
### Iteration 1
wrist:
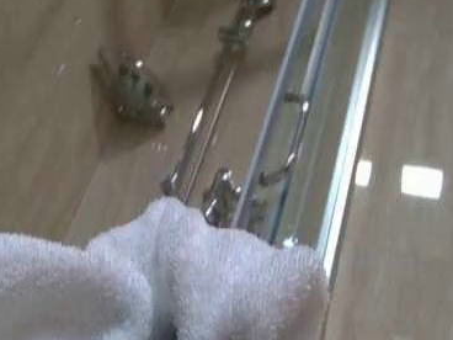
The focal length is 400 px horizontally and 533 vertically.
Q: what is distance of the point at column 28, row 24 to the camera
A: 1.02m
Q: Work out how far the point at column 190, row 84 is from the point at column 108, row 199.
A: 0.39m

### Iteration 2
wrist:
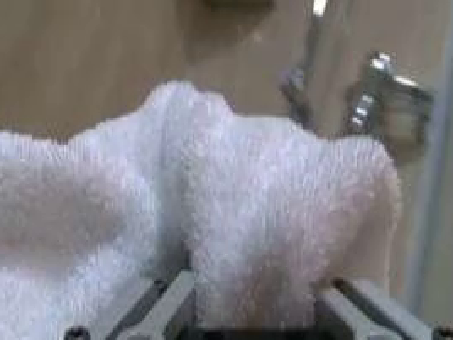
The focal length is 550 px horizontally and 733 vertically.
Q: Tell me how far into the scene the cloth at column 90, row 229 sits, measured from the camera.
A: 0.19m
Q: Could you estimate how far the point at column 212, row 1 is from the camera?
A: 1.29m
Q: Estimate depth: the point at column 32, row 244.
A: 0.19m
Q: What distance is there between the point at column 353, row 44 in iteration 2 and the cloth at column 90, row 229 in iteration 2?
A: 0.98m
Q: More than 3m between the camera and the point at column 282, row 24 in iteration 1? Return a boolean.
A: False
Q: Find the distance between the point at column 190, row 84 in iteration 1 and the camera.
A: 1.33m
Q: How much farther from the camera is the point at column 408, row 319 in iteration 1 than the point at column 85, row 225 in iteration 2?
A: 0.67m
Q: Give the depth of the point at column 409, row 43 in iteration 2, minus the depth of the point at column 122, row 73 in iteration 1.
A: -0.20m
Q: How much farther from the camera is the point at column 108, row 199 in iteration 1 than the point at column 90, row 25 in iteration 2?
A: 0.19m
